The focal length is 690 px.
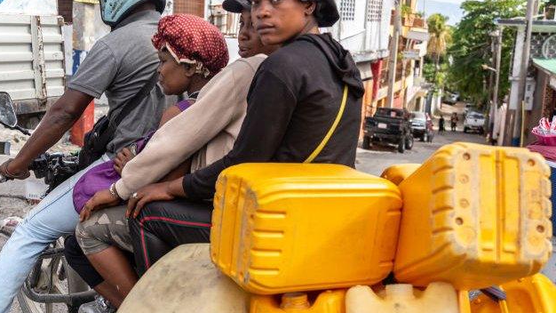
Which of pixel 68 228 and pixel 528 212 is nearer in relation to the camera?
pixel 528 212

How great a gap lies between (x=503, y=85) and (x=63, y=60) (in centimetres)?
3916

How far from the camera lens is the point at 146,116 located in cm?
314

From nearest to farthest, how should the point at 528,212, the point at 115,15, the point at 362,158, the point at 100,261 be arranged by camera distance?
the point at 528,212
the point at 100,261
the point at 115,15
the point at 362,158

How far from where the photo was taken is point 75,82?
2.95 m

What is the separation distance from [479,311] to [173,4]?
40.2 ft

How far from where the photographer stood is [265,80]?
81.3 inches

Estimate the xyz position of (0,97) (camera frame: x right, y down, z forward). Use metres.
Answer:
(-1.31, -0.28, 3.21)

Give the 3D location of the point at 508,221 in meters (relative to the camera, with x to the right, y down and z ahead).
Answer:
(0.52, 0.15, 1.60)

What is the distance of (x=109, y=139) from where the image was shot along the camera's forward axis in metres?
3.11

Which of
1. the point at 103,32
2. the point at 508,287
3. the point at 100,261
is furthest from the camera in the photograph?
the point at 103,32

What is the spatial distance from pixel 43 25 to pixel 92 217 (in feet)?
12.8

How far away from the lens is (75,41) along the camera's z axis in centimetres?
1185

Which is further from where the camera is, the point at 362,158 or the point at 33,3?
the point at 362,158

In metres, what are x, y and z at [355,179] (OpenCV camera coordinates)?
(0.20, 0.06, 1.80)

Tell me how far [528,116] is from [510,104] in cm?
114

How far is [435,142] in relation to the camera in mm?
38369

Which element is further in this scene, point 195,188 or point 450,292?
point 195,188

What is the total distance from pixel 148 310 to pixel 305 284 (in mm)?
470

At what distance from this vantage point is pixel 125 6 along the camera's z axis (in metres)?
3.15

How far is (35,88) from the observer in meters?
6.01

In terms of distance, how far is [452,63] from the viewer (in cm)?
4792

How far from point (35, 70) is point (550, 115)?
11815 millimetres
